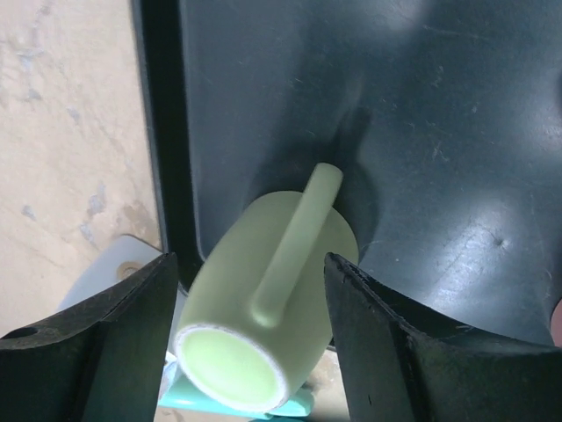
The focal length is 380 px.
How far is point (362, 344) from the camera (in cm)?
9.9
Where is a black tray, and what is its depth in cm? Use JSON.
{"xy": [456, 92], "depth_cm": 17.3}
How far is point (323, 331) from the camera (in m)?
0.17
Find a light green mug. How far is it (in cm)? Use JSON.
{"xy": [255, 325], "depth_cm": 15.6}
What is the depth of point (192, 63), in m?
0.22
